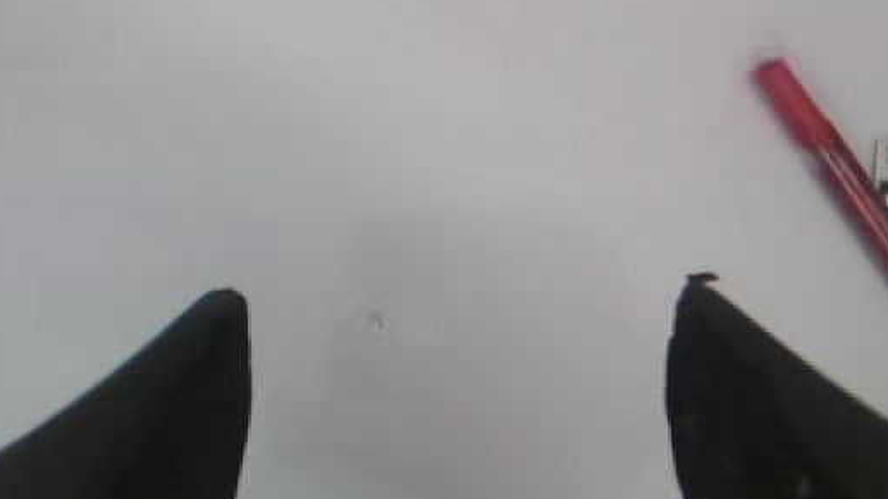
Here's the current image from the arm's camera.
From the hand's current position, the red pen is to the right.
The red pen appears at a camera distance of 31.4 centimetres.
